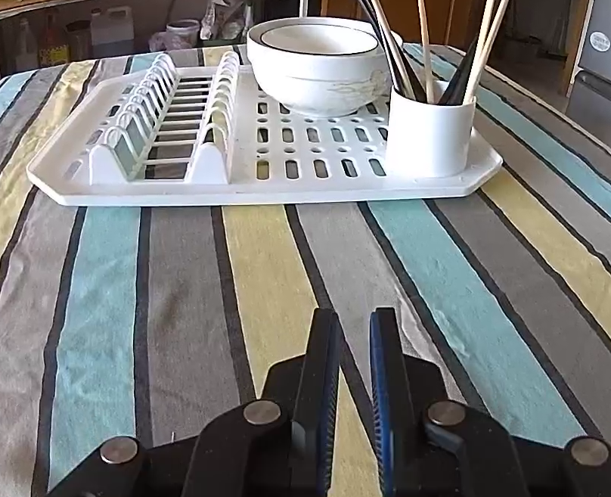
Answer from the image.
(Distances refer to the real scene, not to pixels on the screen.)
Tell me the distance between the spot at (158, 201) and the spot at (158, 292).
approximately 7.8 centimetres
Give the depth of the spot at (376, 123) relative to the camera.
approximately 43.6 centimetres
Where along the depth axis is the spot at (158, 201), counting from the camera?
approximately 31.2 centimetres
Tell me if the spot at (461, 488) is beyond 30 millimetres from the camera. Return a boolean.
true
